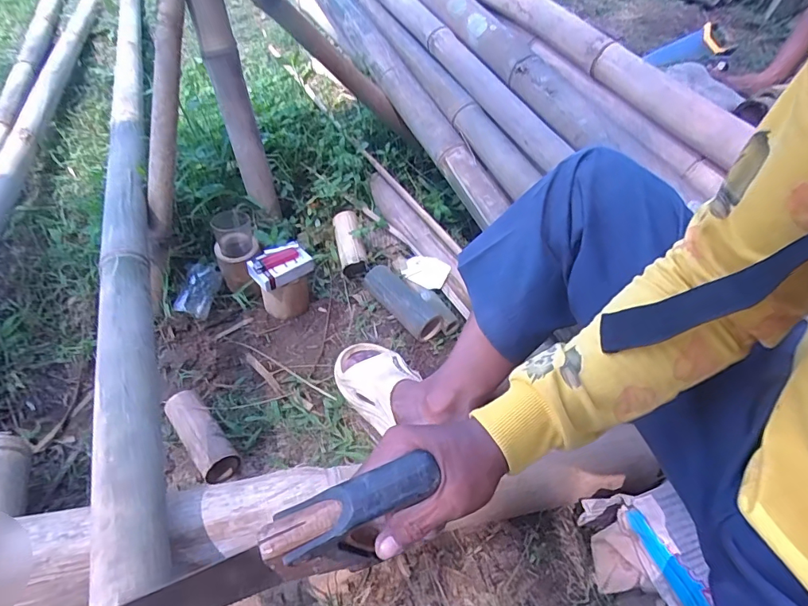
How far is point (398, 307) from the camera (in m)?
0.824
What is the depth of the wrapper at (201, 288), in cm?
85.4
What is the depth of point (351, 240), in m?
0.902
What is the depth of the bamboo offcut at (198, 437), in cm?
67.2
